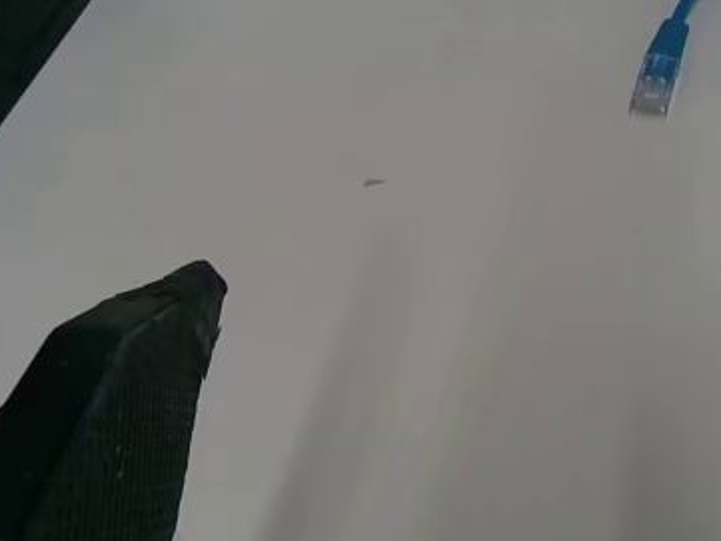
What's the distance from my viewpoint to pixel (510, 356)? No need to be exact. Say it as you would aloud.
twenty centimetres
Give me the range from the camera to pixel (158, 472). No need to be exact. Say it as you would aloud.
eight centimetres
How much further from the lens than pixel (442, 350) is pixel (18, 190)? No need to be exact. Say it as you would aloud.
seven centimetres
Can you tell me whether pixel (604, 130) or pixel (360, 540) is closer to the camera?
pixel (360, 540)
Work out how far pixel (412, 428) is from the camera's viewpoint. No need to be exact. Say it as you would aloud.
nineteen centimetres
